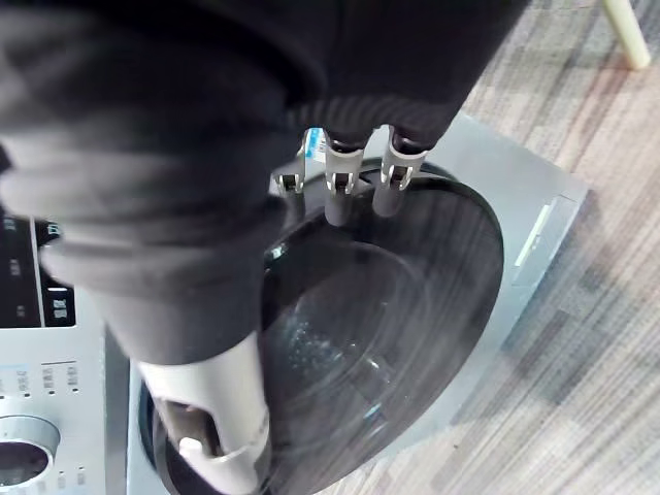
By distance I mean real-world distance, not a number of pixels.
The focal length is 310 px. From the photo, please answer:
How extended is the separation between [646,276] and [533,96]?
1.218ft

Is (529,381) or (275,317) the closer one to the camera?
(275,317)

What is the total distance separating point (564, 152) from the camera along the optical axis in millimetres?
554

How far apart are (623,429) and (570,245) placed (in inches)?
12.29

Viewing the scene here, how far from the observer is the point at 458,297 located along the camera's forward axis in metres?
0.386

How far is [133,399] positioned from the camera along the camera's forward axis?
22.6cm

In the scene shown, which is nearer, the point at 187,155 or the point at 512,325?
the point at 187,155

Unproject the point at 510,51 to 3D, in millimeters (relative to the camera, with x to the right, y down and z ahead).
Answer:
(380, -419, 619)

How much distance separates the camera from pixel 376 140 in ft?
0.835

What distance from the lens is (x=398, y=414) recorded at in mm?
446

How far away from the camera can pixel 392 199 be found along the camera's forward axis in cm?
17.2

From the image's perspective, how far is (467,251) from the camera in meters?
0.350

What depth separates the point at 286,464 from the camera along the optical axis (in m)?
0.374

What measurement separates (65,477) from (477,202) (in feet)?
1.386

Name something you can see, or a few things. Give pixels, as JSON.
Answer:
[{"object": "door glass", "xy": [391, 309]}]

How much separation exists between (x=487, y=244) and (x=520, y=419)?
0.474m

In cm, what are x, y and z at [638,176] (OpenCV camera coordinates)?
(49.7, -13.0, 47.8)

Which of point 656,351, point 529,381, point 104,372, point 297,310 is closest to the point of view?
point 104,372
